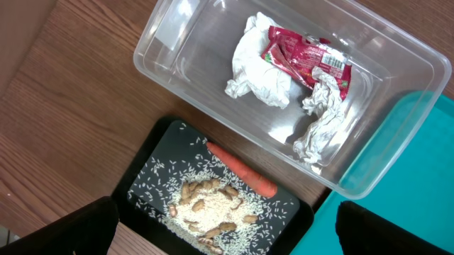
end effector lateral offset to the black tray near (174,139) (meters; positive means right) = -0.09
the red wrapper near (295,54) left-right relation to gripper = right
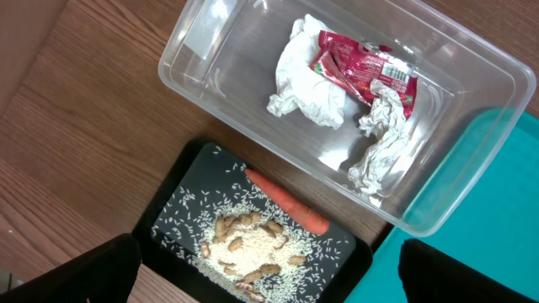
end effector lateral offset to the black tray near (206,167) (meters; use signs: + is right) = -0.09
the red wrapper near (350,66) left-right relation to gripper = right
